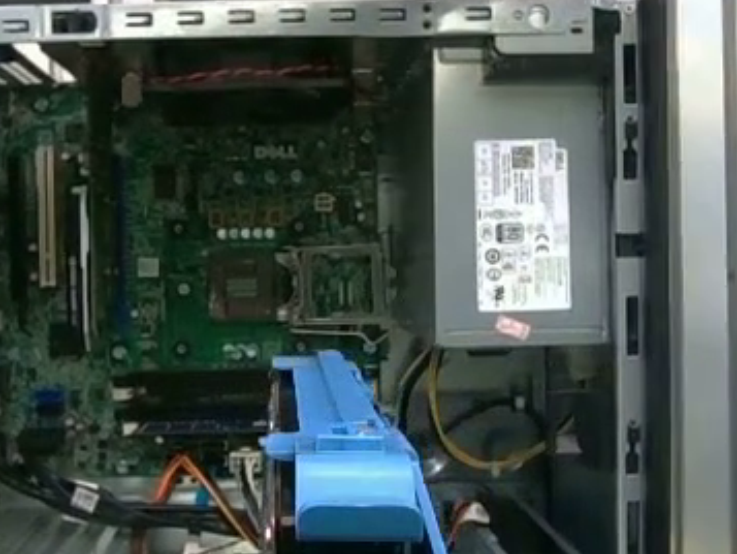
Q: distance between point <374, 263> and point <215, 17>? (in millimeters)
191mm
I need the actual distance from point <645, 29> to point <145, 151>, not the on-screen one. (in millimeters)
290mm
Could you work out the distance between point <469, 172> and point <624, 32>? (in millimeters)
91mm
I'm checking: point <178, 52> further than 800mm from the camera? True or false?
False
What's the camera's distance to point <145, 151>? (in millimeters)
498mm
